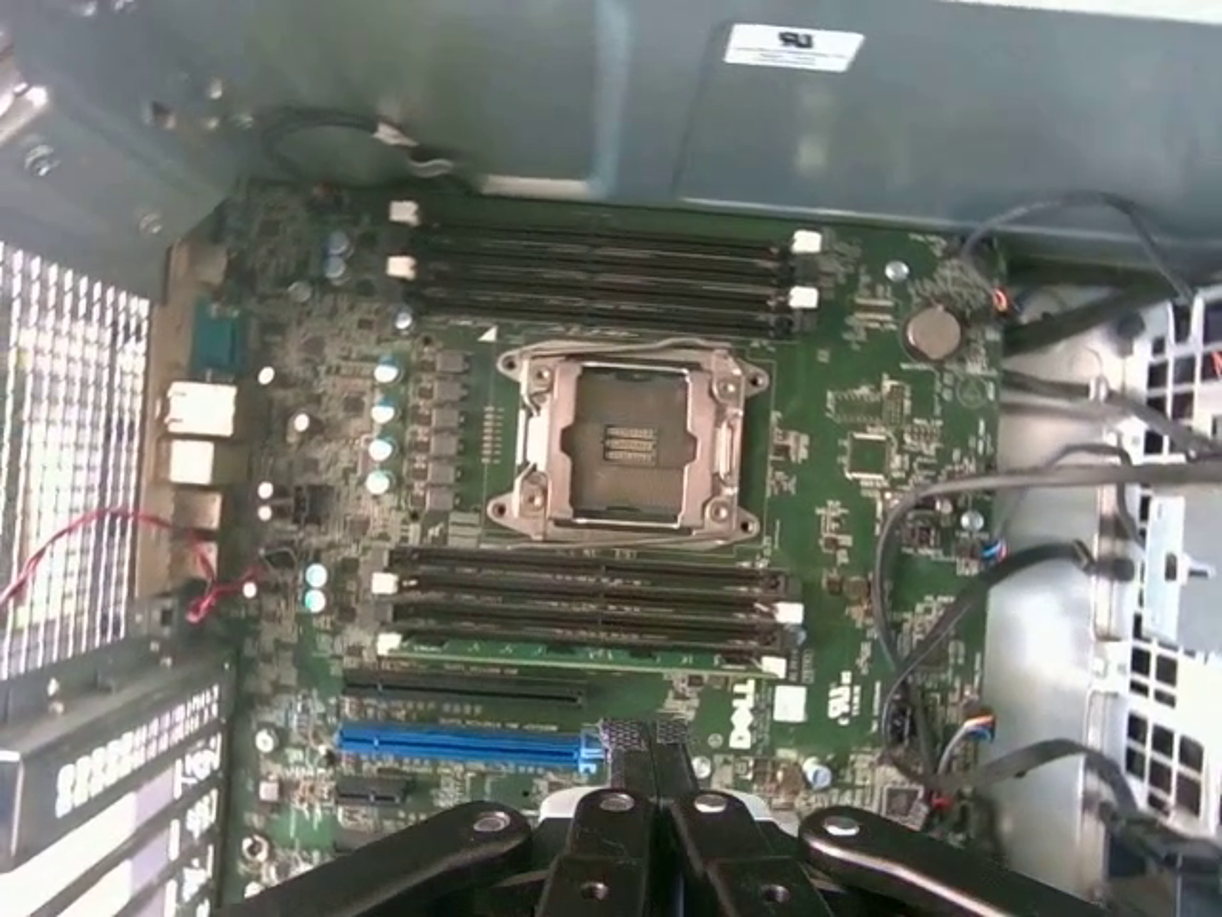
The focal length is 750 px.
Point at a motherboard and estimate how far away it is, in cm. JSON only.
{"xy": [579, 453], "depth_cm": 28.6}
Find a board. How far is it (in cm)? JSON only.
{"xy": [860, 419], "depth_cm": 29.2}
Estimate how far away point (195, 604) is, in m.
0.28
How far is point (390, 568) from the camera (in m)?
0.27
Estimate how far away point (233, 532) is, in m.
0.28
